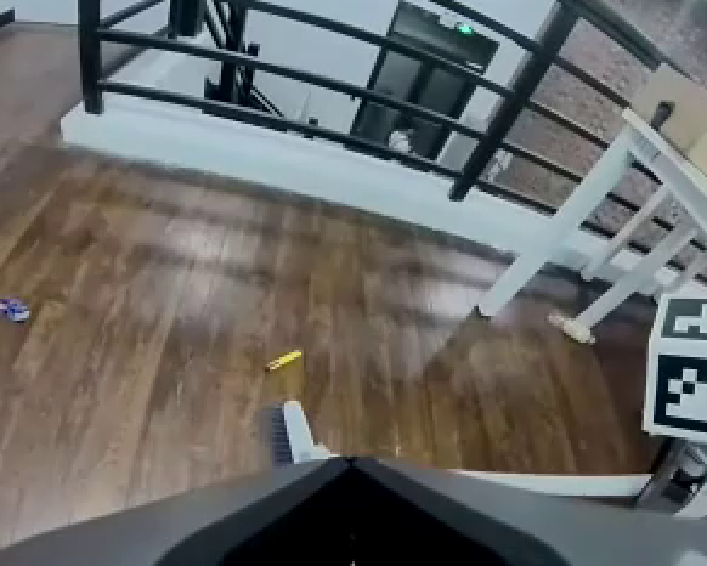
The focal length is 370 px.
Prompt: Need the closer of the surface at <589, 105> and the thin handle at <287, 436> to the camera.
Options: the surface at <589, 105> | the thin handle at <287, 436>
Response: the thin handle at <287, 436>

Prompt: the depth at the surface at <470, 171>?
Options: 65 cm | 284 cm | 135 cm
Response: 135 cm

Prompt: Which object lies further away from the lens, the surface at <603, 54> or the surface at <462, 402>?
Options: the surface at <603, 54> | the surface at <462, 402>
Response: the surface at <603, 54>

Prompt: Do you think the surface at <61, 151> or the surface at <234, 372> is closer to the camera?
Options: the surface at <61, 151> | the surface at <234, 372>
Response: the surface at <234, 372>

Prompt: How far off is the surface at <550, 402> from whoever took this picture?
Options: 170 cm | 108 cm | 68 cm
Response: 108 cm

